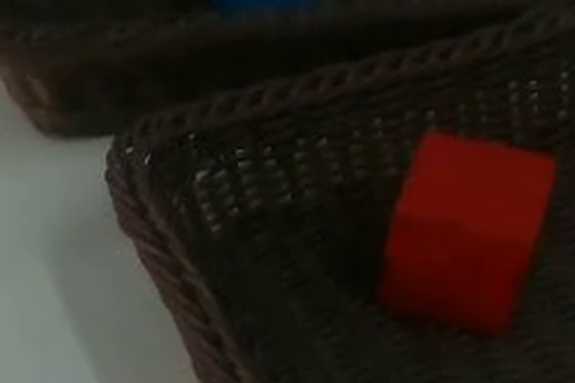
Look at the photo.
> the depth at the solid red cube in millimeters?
483
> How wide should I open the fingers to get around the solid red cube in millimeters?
49
